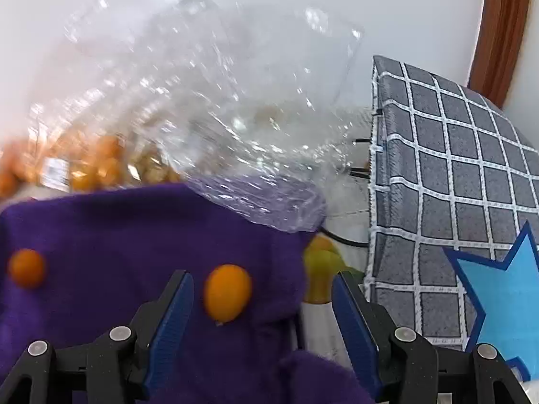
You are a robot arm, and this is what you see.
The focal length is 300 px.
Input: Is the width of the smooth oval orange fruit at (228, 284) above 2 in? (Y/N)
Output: N.
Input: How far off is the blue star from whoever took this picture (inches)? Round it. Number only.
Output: 7
